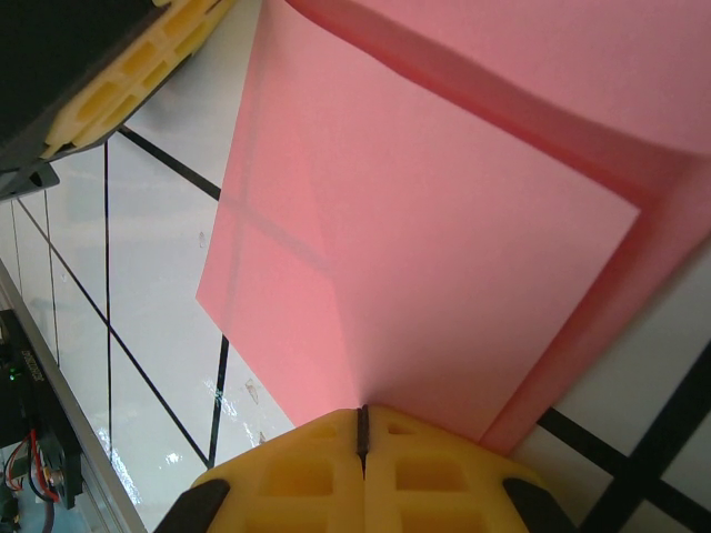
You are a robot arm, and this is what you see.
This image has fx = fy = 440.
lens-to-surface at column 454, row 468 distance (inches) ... 2.7
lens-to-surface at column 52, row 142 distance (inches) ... 3.0
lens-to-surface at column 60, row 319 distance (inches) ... 11.2
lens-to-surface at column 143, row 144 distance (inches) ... 6.0
